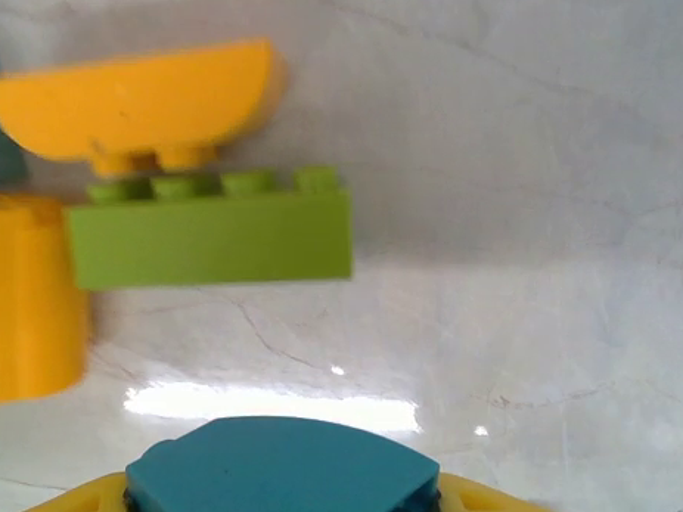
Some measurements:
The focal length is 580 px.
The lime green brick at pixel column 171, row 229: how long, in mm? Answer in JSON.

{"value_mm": 63}

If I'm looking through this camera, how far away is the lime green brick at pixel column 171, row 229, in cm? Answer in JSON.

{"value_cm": 12.8}

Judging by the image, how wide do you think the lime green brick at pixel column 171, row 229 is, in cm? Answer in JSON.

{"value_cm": 2.5}

